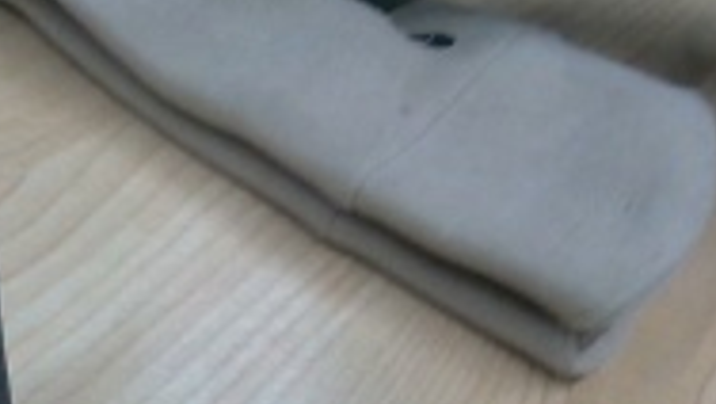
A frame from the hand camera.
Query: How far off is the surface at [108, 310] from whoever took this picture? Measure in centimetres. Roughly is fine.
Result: Roughly 16 cm.
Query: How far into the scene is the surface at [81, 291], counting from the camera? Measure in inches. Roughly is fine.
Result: 6 in from the camera.
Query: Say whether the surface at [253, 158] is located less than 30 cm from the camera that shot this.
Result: yes
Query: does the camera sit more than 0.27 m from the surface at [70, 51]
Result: no
